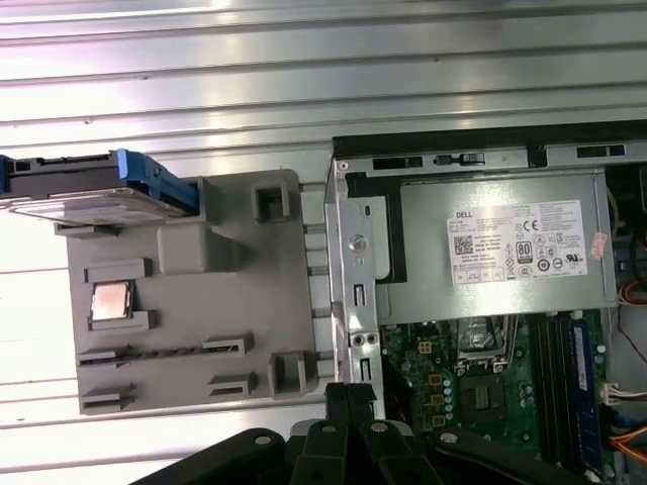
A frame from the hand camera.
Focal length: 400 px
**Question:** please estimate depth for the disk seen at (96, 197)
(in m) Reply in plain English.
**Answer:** In this image, the depth of the disk seen at (96, 197) is roughly 0.231 m.

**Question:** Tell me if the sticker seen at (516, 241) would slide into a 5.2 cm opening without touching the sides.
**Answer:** Yes.

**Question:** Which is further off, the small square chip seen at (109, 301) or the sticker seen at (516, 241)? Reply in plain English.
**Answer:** Checking the small square chip seen at (109, 301) against the sticker seen at (516, 241), the farther from the camera turns out to be the small square chip.

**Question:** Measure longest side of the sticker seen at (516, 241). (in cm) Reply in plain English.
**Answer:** The longest side of the sticker seen at (516, 241) is approximately 7.8 cm.

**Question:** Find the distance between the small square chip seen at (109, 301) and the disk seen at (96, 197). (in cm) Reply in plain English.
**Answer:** The disk seen at (96, 197) lies at a distance from the small square chip seen at (109, 301) of about 15.7 cm.

